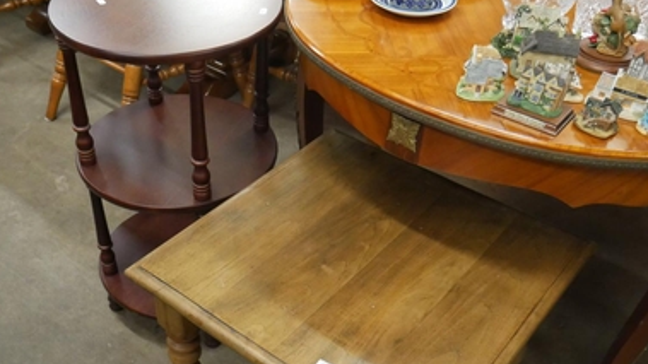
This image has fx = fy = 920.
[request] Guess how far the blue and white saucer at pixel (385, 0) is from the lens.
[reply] 1.55 meters from the camera.
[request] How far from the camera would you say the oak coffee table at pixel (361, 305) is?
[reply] I'd say 1.39 meters.
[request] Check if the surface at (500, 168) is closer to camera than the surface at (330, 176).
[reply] Yep.
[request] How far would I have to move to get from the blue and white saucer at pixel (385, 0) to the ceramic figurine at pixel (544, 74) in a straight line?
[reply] Estimated: 0.37 meters.
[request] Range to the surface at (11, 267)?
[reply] Close to 2.08 meters.
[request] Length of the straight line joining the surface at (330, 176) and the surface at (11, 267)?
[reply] Looks like 0.85 meters.
